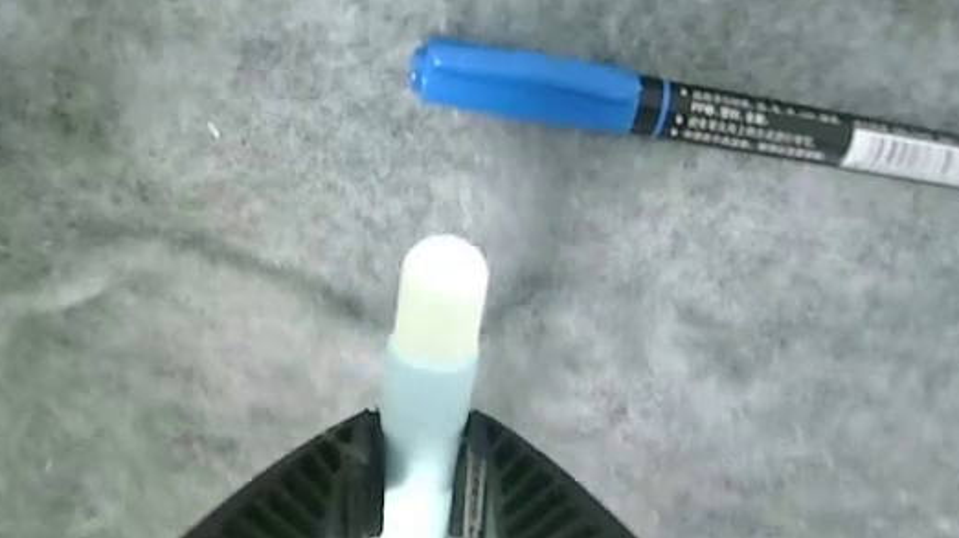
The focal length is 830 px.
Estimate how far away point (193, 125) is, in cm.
16.3
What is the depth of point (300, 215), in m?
0.172
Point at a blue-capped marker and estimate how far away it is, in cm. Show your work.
Location: (524, 85)
Edge pixels: (725, 147), (734, 92)
Apparent size = √((734 − 725)² + (147 − 92)²) = 56 px
Physical size ≈ 1.0 cm
Distance = focal length × physical size / apparent size = 830 × 1.0 / 56 = 14.8 cm
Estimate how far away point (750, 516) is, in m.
0.212
